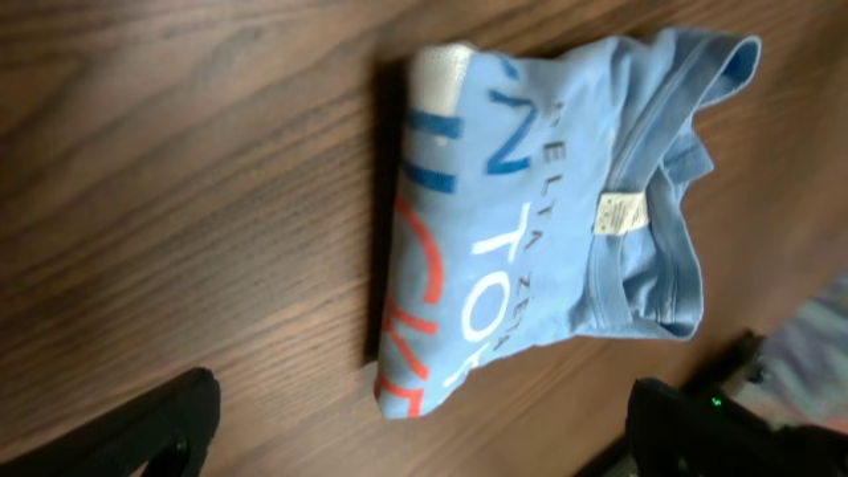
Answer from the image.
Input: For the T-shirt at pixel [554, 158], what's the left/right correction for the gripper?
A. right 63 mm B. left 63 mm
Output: A
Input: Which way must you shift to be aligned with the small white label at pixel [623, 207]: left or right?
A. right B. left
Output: A
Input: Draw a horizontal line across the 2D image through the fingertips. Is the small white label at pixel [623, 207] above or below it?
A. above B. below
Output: A
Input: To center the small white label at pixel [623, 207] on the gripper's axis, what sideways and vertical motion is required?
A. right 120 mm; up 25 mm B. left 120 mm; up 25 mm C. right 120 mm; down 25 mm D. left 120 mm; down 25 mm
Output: C
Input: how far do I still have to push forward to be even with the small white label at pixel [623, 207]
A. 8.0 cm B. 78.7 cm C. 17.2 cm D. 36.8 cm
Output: C
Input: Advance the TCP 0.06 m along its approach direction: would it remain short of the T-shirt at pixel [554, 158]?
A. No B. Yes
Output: B
